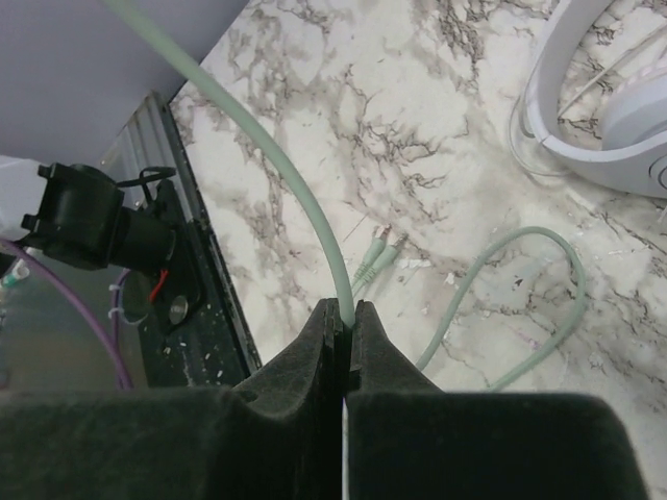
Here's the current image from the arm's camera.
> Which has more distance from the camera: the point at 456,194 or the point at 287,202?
the point at 287,202
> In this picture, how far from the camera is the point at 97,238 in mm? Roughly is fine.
431 millimetres
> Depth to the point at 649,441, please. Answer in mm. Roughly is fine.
209 millimetres
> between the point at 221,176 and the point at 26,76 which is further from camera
the point at 26,76
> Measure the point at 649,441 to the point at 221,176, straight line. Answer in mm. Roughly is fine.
449 millimetres
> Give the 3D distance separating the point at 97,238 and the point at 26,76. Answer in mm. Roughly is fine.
336 millimetres
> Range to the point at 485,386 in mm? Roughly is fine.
267 millimetres
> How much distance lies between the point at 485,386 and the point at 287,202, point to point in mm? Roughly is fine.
247 millimetres
